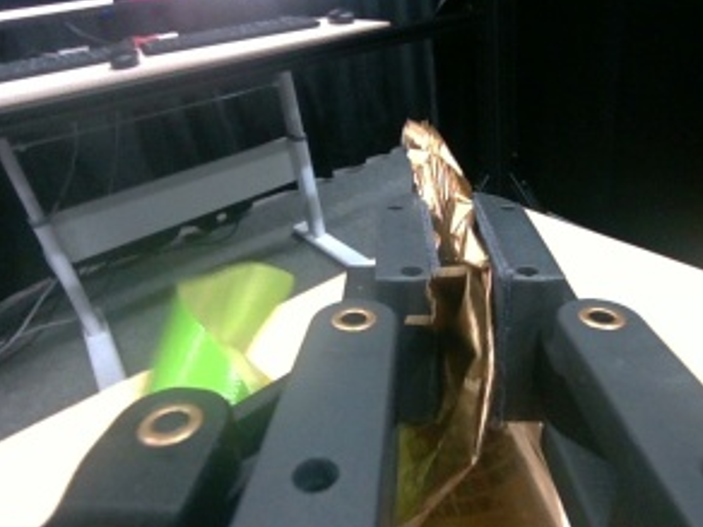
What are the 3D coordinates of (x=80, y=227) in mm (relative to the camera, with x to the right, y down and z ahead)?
(-721, -99, 1487)

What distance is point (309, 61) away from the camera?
1.115 m

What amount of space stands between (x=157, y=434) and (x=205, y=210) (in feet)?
5.487

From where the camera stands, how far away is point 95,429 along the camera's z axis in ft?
1.171

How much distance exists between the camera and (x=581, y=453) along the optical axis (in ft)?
0.228

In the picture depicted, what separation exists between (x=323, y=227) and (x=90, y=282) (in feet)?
2.639

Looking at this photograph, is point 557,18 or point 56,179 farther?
point 56,179

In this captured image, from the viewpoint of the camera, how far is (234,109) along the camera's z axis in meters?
1.948

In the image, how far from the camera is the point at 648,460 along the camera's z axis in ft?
0.165

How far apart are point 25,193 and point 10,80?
32.0 cm

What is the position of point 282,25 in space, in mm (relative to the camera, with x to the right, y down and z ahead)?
(-164, -584, 1287)

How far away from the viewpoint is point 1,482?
1.091ft

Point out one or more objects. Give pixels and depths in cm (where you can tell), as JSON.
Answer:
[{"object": "green wrapper", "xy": [210, 328]}, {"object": "crinkled gold foil packet", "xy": [441, 176], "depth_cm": 12.3}]

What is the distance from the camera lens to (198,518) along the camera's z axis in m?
0.055

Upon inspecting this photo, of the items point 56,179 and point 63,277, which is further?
point 56,179

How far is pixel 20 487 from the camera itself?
326 mm

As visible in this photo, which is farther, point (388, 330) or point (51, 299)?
point (51, 299)

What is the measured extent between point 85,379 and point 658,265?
1.444 meters
